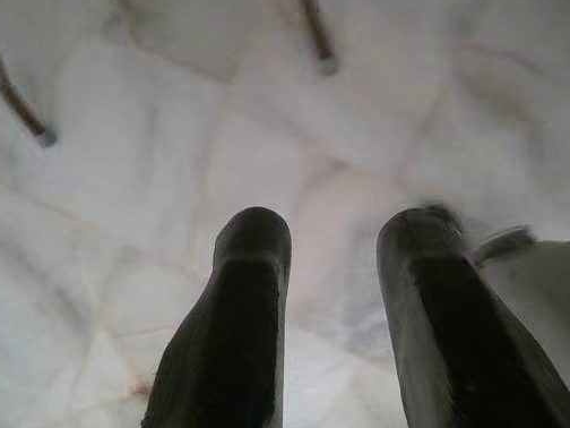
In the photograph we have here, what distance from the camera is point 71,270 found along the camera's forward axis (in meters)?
0.729

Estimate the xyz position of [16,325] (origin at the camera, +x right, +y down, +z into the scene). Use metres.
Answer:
(-0.444, 0.184, 0.782)

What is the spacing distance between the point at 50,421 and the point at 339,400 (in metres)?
0.496

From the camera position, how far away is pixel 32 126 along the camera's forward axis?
26.70 inches

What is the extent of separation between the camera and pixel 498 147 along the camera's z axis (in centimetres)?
55.5

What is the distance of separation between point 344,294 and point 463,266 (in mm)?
551

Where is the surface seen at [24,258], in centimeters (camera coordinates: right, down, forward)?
(-41.8, 7.1, 75.8)

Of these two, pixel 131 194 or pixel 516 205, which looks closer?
pixel 516 205

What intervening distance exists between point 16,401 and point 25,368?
0.215 feet

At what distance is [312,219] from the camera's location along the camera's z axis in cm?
61.3

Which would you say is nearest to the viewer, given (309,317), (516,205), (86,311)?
(516,205)

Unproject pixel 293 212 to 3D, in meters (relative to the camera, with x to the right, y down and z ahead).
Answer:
(0.011, -0.003, 0.619)

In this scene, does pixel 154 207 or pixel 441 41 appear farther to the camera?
pixel 154 207

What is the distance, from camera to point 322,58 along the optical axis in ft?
1.845

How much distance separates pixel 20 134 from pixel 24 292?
254mm

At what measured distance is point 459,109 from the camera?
1.835ft

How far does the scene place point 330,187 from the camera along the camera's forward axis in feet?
1.978

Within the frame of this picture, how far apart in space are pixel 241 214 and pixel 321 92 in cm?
51.9

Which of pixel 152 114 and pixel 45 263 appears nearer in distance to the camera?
pixel 152 114

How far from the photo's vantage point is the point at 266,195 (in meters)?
0.626

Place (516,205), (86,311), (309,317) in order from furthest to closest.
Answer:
(86,311), (309,317), (516,205)

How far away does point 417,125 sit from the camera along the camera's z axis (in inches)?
22.49

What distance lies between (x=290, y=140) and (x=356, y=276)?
0.650 ft
